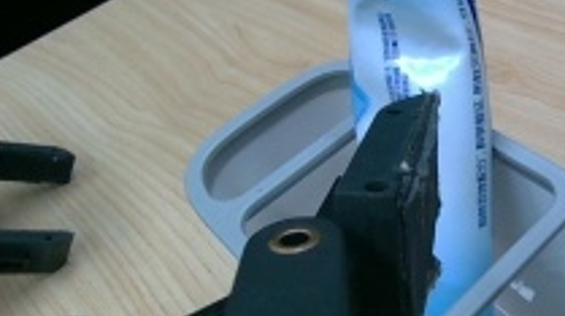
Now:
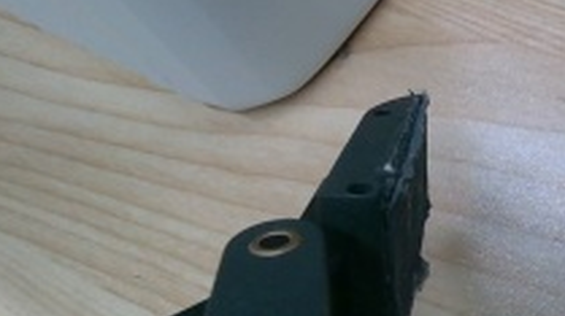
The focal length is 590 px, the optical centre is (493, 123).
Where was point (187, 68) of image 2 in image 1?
out of view
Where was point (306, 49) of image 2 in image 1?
out of view
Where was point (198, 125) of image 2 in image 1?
out of view
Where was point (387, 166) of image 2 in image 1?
on the gripper
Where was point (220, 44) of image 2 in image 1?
out of view
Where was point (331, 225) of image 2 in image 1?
on the gripper
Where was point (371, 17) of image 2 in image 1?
out of view
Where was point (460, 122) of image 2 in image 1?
out of view
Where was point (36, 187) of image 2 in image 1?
out of view
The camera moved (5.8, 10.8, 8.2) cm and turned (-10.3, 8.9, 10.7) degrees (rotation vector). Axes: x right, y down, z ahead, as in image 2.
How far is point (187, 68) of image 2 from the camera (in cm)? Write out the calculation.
Same point in image 1: out of view, so can't triangulate
Depth by eye ≈ 11.8 cm
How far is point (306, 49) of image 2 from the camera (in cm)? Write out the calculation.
Same point in image 1: out of view, so can't triangulate
Depth by eye ≈ 13.2 cm
